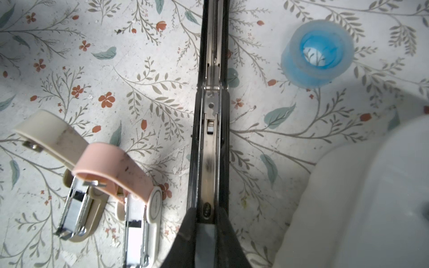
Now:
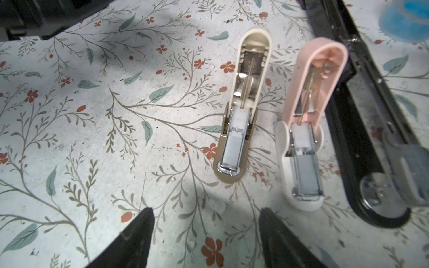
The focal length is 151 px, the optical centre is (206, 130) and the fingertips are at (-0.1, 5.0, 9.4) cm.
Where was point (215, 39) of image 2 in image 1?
[100, 57]
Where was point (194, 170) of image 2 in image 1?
[53, 220]
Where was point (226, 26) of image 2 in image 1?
[115, 38]
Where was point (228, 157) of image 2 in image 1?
[68, 222]
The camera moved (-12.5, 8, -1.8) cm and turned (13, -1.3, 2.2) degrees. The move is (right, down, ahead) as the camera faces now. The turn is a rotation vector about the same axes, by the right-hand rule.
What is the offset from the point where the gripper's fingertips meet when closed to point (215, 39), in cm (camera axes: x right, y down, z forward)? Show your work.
In image 1: (100, 57)
Lens distortion: small
With the camera's turn undone = (100, 57) rotated by (-13, 1.3, -2.2) degrees = (111, 100)
Disparity in x = 111 - 215 = -104 px
Pixels from centre = 111 - 206 = -95 px
Depth = (focal length * move right - pixels from centre * move ahead) / disparity = (151 * (-12.5) - (-95) * (-1.8)) / (-104) = (-1887.5 - 171) / (-104) = -2058.5 / (-104) = 19.8 cm
Right of the camera ~ 1.2 cm
Down from the camera ~ -11.2 cm
Offset = (right, down, depth) - fingertips = (1.2, -11.2, 19.8) - (-0.1, 5.0, 9.4) = (1.3, -16.2, 10.4) cm
Between the fingers? no
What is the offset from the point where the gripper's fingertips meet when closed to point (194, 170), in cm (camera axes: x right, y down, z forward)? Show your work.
In image 1: (53, 220)
Lens distortion: small
With the camera's turn undone = (53, 220) rotated by (-13, 1.3, -2.2) degrees = (36, 279)
Disparity in x = 36 - 194 = -158 px
Pixels from centre = 36 - 206 = -170 px
Depth = (focal length * move right - pixels from centre * move ahead) / disparity = (151 * (-12.5) - (-170) * (-1.8)) / (-158) = (-1887.5 - 306) / (-158) = -2193.5 / (-158) = 13.9 cm
Right of the camera ~ -1.1 cm
Down from the camera ~ 3.5 cm
Offset = (right, down, depth) - fingertips = (-1.1, 3.5, 13.9) - (-0.1, 5.0, 9.4) = (-1.0, -1.5, 4.5) cm
Between the fingers? no
